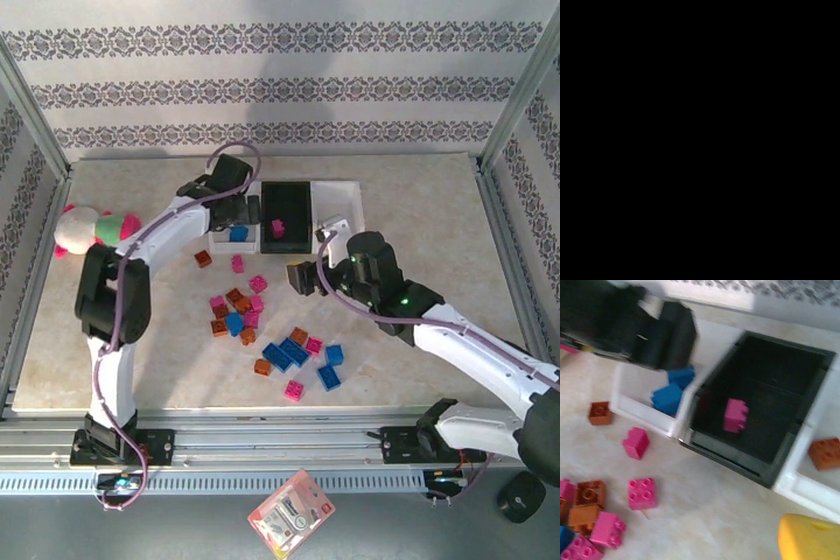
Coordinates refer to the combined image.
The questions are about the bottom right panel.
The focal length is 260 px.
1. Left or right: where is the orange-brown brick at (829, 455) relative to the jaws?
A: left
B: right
B
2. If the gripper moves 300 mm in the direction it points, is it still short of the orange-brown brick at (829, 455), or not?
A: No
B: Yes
A
